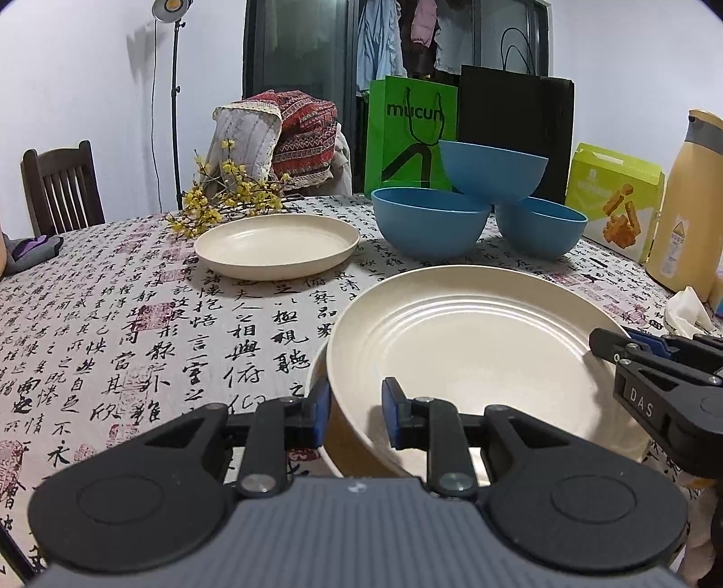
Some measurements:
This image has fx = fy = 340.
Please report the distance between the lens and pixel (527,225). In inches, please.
Around 16.1 in
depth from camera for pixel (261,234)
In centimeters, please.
Around 45.1 cm
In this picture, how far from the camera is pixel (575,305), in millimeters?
Around 220 mm
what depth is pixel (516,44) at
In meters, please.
Around 1.985 m
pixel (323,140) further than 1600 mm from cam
No
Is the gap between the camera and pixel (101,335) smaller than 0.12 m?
No
